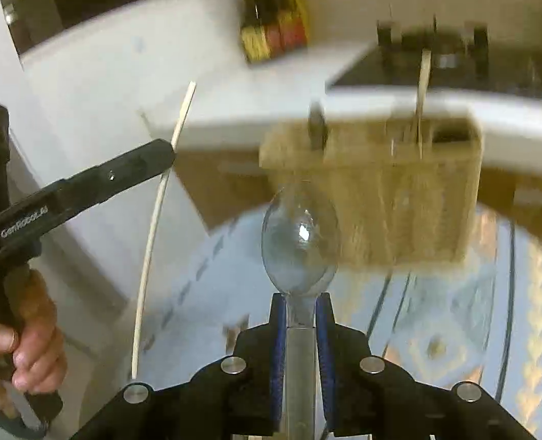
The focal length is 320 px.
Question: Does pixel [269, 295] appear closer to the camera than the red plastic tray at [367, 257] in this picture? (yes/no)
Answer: No red plastic tray in view, so I can't say.

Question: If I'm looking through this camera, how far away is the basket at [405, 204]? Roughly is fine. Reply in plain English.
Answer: From where the picture was taken, the basket at [405, 204] is about 235 mm away.

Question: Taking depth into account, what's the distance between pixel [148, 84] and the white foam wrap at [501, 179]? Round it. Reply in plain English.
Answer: I can't answer that: there isn't a white foam wrap in the photo.

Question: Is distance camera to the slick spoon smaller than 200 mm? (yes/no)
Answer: yes

